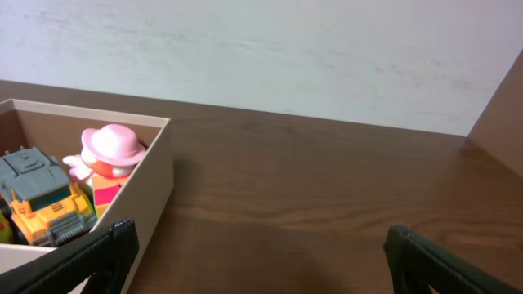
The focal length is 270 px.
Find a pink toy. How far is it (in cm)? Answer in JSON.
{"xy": [113, 151], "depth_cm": 26.1}
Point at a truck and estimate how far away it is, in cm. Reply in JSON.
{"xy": [46, 205], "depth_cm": 23.6}
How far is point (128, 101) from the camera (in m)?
0.57
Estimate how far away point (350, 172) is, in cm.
44.5
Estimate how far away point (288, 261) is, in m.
0.28
